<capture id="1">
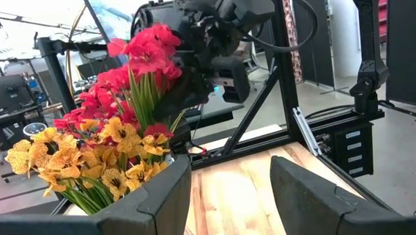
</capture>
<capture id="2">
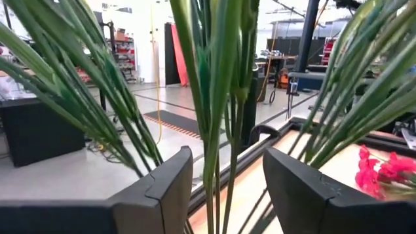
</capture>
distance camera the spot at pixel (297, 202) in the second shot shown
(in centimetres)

7.2cm from the camera.

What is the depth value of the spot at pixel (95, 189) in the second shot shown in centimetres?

Around 166.5cm.

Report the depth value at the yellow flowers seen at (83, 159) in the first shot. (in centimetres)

It's roughly 23.0cm from the lens.

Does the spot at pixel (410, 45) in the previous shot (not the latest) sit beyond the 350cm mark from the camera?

No

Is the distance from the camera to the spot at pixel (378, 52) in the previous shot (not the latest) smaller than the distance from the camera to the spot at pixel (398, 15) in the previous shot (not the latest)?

Yes

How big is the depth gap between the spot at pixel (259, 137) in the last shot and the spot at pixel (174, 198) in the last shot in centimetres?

Looks like 50.8cm.

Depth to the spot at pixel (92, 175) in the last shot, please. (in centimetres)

Its depth is about 184.6cm.

